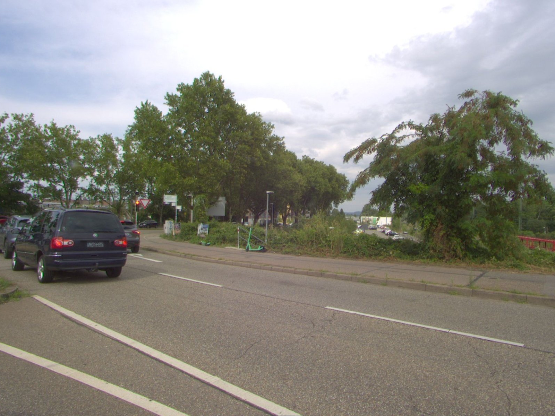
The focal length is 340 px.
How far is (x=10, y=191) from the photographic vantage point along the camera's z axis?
4659 cm

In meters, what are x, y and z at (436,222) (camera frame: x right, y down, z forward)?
(5.59, 0.50, 11.83)

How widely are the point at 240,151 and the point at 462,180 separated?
3677 cm

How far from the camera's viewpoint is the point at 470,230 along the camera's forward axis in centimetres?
1092

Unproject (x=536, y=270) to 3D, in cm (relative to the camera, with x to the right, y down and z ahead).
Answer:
(764, 176, 986)

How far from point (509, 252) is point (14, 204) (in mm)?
55739

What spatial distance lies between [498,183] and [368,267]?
463 cm

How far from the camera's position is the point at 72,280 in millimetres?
8273

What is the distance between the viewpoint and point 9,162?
4242 centimetres

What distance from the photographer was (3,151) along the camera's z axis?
147 ft

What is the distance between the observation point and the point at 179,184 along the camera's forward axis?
41777mm

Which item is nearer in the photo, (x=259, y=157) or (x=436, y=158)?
(x=436, y=158)

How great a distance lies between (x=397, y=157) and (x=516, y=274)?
16.3ft

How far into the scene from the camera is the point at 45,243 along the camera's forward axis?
7901 mm

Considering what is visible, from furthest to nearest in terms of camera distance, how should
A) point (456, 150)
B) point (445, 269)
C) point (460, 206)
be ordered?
point (460, 206), point (445, 269), point (456, 150)

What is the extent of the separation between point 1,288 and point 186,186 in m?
39.8

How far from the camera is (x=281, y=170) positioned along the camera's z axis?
54.1 metres

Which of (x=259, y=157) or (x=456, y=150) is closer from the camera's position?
(x=456, y=150)

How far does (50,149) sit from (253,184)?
3122 centimetres

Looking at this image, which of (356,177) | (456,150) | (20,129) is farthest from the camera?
(20,129)

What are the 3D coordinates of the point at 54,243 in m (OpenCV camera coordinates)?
(-4.94, 0.76, 7.63)

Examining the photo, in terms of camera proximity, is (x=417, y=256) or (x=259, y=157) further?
(x=259, y=157)

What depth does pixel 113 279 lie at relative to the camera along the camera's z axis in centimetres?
872
